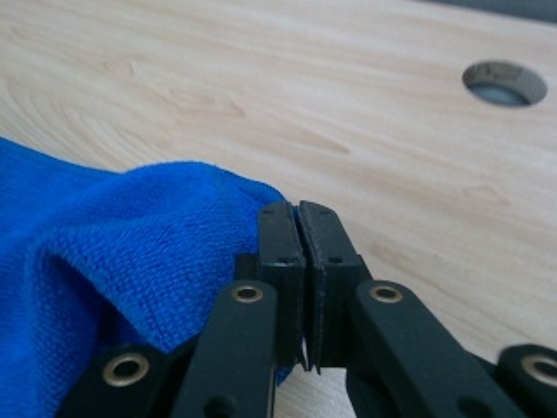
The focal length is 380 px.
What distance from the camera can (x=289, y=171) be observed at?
212mm

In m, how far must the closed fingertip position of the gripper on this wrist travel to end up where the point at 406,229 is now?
0.095

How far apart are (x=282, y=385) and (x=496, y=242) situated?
4.66 inches

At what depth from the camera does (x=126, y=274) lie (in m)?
0.087

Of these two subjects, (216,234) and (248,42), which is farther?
(248,42)

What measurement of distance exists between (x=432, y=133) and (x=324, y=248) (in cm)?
17.6

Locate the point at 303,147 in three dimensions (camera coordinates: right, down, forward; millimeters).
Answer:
(15, -36, 223)

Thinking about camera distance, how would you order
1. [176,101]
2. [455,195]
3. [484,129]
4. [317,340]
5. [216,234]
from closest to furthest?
[317,340] → [216,234] → [455,195] → [484,129] → [176,101]

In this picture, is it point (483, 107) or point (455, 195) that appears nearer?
point (455, 195)

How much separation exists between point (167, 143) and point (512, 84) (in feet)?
0.733

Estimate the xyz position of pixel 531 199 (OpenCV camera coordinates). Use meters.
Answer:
(0.127, -0.005, 0.195)

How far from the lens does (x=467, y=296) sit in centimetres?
16.6

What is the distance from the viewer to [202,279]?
9.1cm

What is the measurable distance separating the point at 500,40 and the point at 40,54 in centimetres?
35.5

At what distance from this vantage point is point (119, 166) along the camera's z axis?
0.220m

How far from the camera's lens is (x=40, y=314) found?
0.290ft

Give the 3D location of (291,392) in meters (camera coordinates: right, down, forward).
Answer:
(0.005, 0.071, 0.146)

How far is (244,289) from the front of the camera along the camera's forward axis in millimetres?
67

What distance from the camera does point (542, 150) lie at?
0.215 metres

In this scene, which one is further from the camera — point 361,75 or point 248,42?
point 248,42

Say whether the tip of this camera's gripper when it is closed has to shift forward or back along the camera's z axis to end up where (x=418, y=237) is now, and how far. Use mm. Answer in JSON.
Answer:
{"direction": "forward", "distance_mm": 72}

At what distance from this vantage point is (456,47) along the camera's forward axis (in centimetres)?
27.6

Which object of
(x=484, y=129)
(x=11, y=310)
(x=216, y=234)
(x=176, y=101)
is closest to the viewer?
(x=216, y=234)

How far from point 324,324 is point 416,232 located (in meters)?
0.127

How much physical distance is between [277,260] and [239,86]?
0.695 ft

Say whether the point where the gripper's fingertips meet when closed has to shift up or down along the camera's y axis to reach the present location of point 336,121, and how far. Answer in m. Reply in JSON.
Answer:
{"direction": "up", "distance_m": 0.061}

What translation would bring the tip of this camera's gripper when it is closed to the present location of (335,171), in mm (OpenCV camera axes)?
(28, -27, 98)
